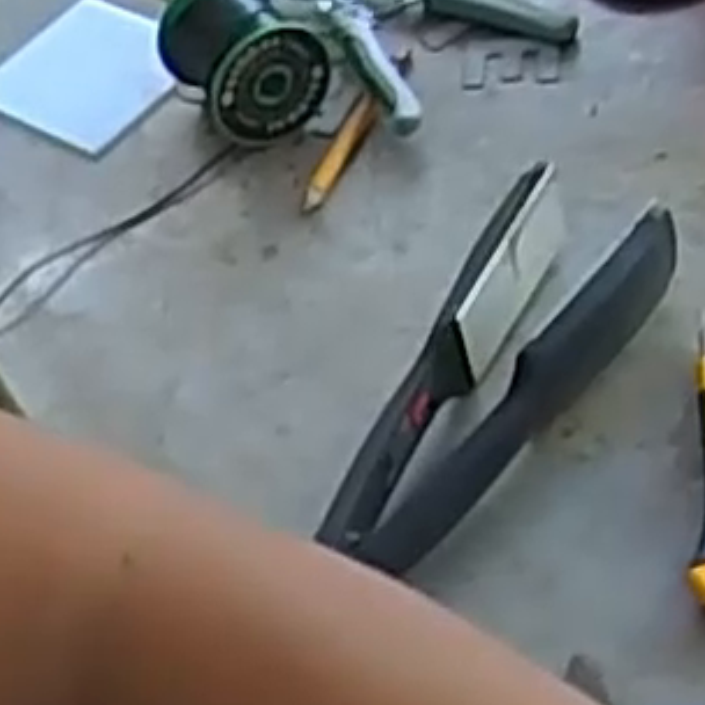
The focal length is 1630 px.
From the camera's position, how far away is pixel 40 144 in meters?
0.954

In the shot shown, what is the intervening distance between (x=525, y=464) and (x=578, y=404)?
0.039 m

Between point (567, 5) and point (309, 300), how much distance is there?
0.257 metres

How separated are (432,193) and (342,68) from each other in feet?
0.383

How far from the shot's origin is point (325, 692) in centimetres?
26.0

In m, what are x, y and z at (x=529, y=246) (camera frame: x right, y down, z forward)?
(0.084, -0.050, 0.771)

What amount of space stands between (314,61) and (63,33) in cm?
18.5

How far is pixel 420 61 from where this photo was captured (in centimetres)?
94.1

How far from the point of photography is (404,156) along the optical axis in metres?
0.883

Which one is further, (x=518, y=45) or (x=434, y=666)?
(x=518, y=45)

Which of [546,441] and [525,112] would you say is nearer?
[546,441]

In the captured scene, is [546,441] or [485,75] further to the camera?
[485,75]

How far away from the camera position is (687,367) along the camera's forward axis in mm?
744

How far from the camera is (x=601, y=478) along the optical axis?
72.0 centimetres

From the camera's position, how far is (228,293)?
33.54 inches

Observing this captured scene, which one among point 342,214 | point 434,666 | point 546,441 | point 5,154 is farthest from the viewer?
point 5,154

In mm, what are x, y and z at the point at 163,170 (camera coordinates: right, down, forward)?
(-104, -101, 923)

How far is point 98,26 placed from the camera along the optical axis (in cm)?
99.9

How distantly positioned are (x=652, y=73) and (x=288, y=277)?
0.768 feet

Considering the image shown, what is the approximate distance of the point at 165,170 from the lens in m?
0.923

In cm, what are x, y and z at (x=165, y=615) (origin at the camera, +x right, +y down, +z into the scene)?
(-2.8, 4.0, 25.1)

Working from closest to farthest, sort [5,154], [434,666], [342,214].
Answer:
1. [434,666]
2. [342,214]
3. [5,154]

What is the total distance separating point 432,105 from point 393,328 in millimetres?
180
